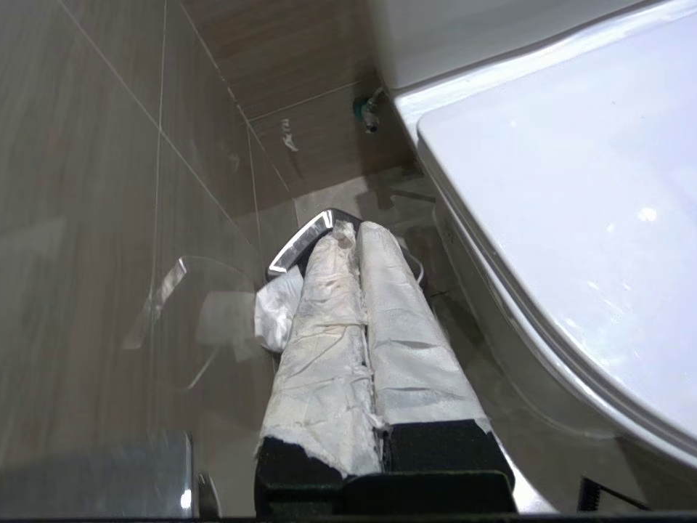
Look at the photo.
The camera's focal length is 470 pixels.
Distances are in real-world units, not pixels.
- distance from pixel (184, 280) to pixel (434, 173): 33.1 centimetres.
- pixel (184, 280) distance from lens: 49.3 centimetres.
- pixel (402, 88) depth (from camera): 68.1 centimetres.
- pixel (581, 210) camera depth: 50.1 centimetres.
